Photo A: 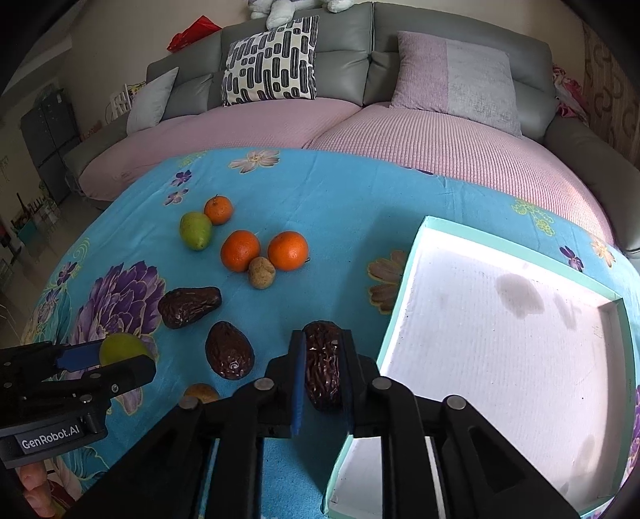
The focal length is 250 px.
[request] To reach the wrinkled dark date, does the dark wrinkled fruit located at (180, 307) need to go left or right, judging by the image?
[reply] right
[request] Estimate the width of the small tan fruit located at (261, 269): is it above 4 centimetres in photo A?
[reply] no
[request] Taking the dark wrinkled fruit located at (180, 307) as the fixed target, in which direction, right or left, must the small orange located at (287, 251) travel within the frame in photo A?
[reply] left
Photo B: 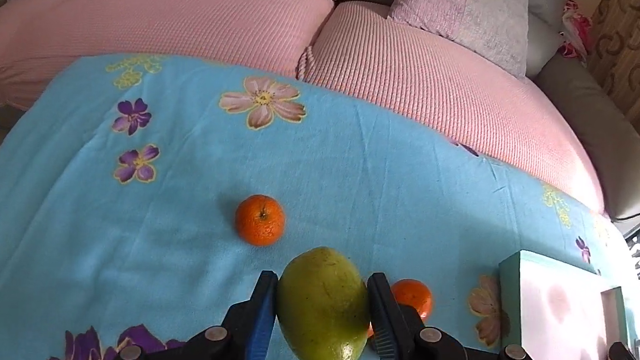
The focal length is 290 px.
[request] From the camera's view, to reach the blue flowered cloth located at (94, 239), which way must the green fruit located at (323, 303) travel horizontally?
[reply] left
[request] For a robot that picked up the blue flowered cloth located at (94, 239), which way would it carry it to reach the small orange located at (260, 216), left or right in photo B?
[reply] right
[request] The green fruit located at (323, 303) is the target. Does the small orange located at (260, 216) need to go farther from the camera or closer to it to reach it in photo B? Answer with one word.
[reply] closer
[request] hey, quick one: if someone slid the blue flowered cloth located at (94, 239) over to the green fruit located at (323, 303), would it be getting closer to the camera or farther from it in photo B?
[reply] closer
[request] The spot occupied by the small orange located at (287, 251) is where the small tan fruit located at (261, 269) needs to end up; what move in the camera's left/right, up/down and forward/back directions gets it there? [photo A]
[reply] right 2.1 centimetres, up 1.5 centimetres, forward 0.6 centimetres
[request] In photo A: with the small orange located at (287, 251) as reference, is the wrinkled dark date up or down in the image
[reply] down
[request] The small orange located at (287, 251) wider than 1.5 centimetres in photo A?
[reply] yes
